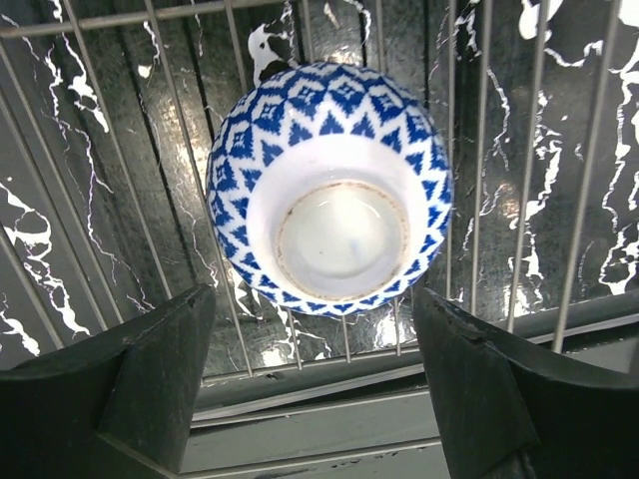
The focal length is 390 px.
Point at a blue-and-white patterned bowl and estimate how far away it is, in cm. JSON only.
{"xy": [329, 180], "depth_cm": 13.3}
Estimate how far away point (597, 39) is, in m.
0.191
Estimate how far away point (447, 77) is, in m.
0.193
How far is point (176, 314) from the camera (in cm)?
10.5
